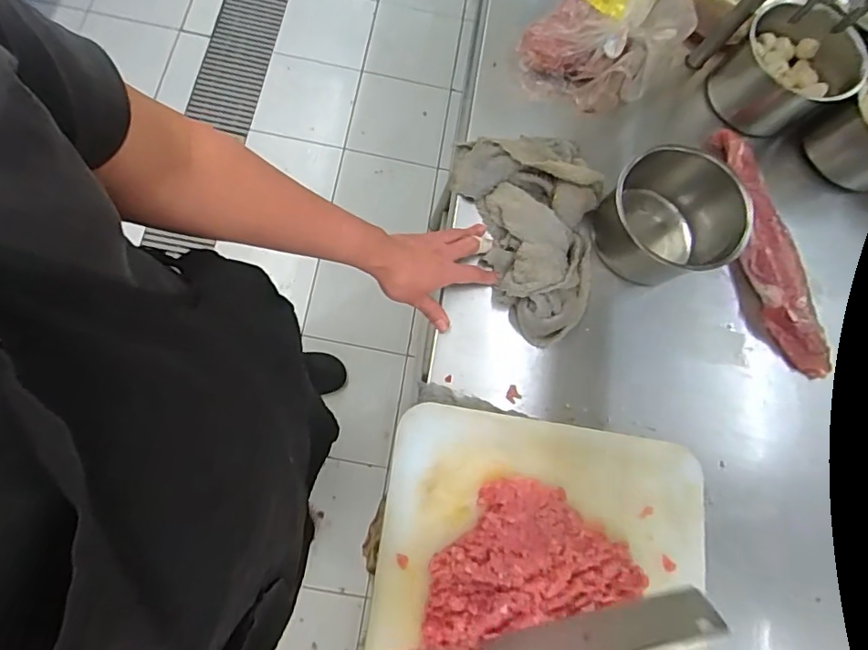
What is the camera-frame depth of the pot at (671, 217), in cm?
66.9
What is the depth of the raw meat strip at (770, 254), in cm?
71.3
